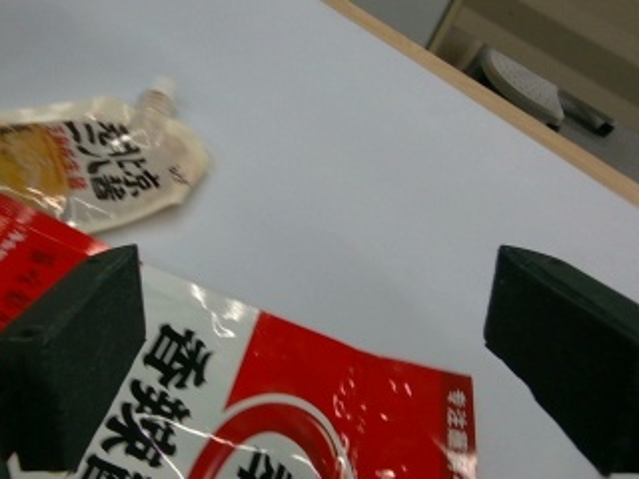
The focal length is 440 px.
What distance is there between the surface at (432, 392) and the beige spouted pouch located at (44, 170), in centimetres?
I get 20.3 cm.

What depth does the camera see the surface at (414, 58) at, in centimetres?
47.0 cm from the camera.

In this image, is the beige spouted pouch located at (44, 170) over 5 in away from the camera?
Yes.

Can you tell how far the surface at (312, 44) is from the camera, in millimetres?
I'd estimate 385 mm.

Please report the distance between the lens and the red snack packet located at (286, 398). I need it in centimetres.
17.7 cm, roughly.

